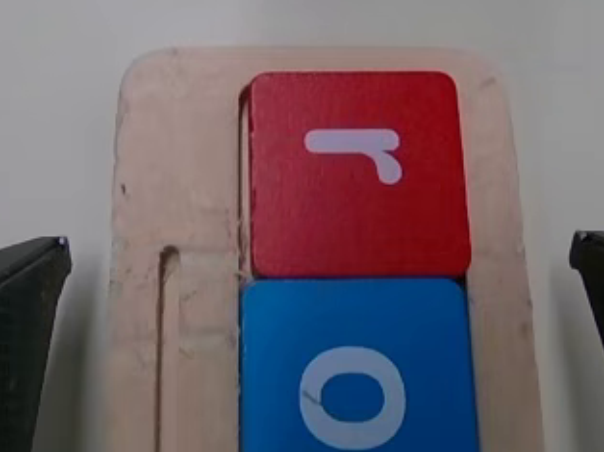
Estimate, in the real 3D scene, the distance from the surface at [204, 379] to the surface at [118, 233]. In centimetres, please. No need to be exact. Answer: 2 centimetres.
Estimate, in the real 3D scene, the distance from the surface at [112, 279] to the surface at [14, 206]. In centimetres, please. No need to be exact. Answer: 3 centimetres.
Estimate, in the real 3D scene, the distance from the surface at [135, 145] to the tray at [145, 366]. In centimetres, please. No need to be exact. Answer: 3 centimetres.
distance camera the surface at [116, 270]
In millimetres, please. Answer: 103 millimetres.
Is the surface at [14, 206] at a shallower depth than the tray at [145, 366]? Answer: No.
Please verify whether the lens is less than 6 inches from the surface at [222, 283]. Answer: Yes.
